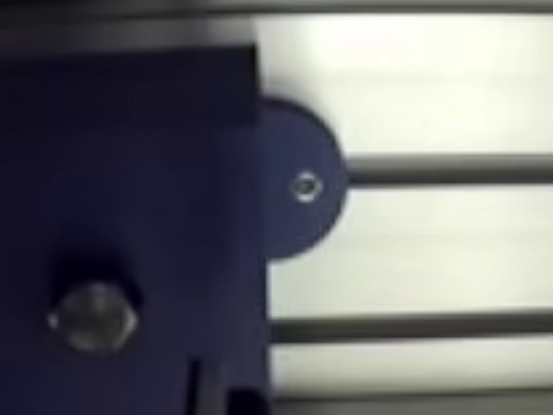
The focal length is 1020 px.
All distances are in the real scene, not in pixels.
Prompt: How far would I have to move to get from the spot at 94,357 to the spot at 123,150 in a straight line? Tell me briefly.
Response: roughly 48 mm

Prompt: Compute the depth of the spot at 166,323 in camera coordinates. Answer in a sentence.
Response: It's roughly 217 mm from the lens.

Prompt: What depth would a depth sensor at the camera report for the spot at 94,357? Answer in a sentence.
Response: It's roughly 220 mm from the lens.

